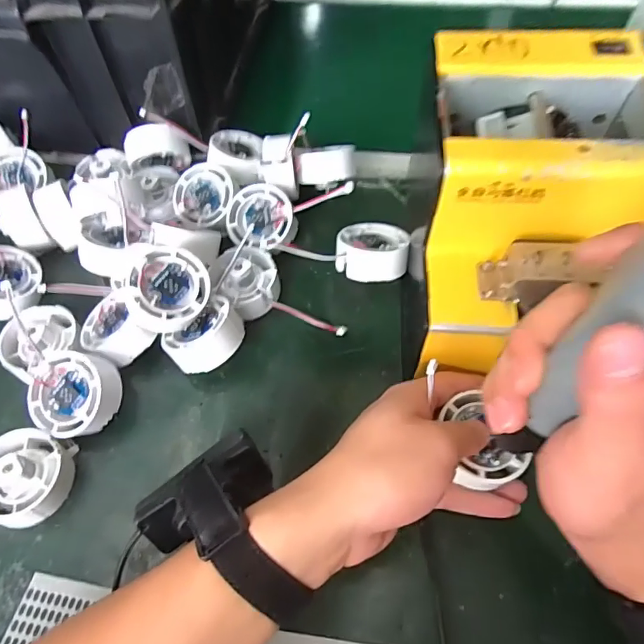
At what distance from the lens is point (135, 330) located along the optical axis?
33.2cm

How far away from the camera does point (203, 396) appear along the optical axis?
0.345 meters

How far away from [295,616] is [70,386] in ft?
0.646

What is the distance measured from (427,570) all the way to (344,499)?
100mm

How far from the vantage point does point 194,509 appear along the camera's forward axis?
232 millimetres

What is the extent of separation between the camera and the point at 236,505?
23.3 centimetres

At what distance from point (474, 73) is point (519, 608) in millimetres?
305

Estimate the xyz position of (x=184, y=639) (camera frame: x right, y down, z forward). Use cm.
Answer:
(-5.7, 13.2, 20.5)

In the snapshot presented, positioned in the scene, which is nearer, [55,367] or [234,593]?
[234,593]

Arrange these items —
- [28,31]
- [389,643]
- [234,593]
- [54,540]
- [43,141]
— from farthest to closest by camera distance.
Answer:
[43,141] > [28,31] > [54,540] > [389,643] > [234,593]

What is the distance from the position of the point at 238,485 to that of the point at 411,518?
8.5 centimetres

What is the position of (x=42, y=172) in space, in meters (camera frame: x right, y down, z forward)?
(-0.253, -0.135, 0.432)

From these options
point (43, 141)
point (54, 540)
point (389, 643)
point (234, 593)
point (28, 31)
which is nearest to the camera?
point (234, 593)

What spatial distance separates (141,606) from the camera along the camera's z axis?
21.5cm

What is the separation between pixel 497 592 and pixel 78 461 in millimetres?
271

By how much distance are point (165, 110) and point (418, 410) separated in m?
0.342

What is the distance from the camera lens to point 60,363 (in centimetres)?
31.7

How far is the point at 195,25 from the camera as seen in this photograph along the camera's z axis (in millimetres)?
428

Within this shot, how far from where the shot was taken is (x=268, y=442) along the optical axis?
0.321 meters

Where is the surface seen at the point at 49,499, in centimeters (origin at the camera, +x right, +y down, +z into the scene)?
(-16.8, 10.9, 29.8)

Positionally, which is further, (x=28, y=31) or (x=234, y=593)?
(x=28, y=31)

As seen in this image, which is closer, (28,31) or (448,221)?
(448,221)

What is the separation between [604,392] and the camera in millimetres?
154
